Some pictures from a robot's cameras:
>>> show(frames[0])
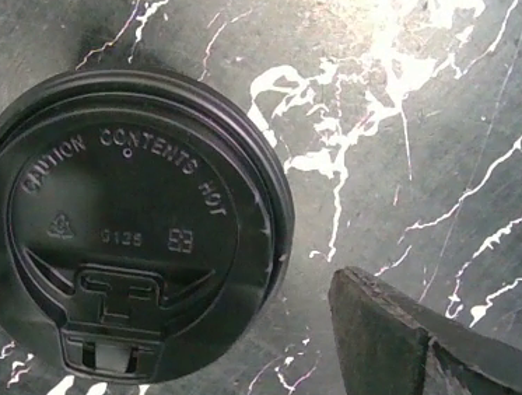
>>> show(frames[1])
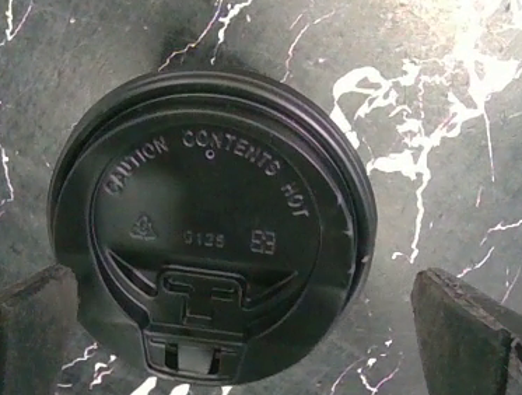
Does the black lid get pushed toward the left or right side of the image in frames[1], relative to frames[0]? right
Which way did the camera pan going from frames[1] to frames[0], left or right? right
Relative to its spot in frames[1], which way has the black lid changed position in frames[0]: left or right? left
